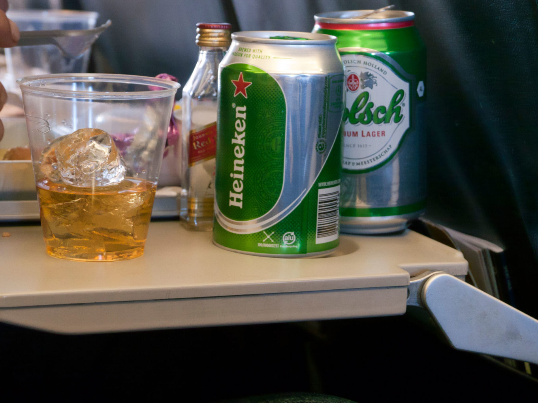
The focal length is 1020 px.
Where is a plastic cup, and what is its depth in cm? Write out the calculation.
Position in the image: (86, 173)
Edge pixels: (93, 261), (99, 74)
Size in the image = √((99 - 93)² + (261 - 74)²) = 187 px
Actual size ≈ 9.6 cm
Distance from the camera = focal length · actual size / size in the image = 1020 · 9.6 / 187 = 52.4 cm
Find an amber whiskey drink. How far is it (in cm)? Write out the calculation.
Position in the image: (96, 219)
Edge pixels: (42, 222), (149, 216)
Size in the image = √((149 - 42)² + (222 - 216)²) = 107 px
Actual size ≈ 5.5 cm
Distance from the camera = focal length · actual size / size in the image = 1020 · 5.5 / 107 = 52.4 cm
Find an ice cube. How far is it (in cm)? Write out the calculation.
Position in the image: (88, 158)
Edge pixels: (46, 149), (124, 167)
Size in the image = √((124 - 46)² + (167 - 149)²) = 80 px
Actual size ≈ 4.0 cm
Distance from the camera = focal length · actual size / size in the image = 1020 · 4.0 / 80 = 51.0 cm
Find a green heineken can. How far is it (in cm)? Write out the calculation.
Position in the image: (279, 145)
Edge pixels: (275, 255), (283, 32)
Size in the image = √((283 - 275)² + (255 - 32)²) = 223 px
Actual size ≈ 11.3 cm
Distance from the camera = focal length · actual size / size in the image = 1020 · 11.3 / 223 = 51.7 cm
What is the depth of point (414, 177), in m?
0.58
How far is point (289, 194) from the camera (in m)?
0.51
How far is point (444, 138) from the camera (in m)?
0.65
